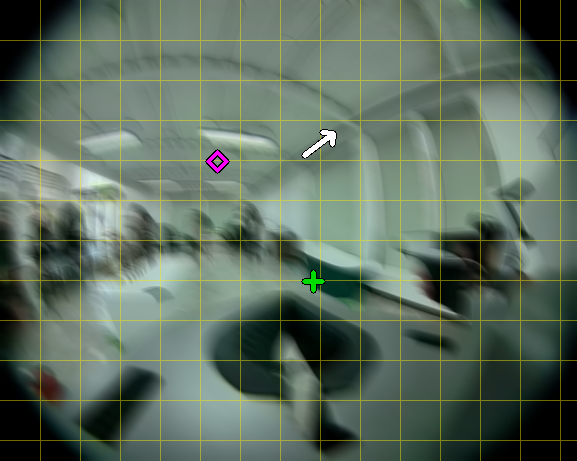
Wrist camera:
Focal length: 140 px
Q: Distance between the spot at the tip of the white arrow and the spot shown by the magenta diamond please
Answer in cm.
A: 324 centimeters
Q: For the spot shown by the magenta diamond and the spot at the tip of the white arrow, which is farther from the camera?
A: The spot shown by the magenta diamond
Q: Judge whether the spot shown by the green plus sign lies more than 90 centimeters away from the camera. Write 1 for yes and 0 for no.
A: 1
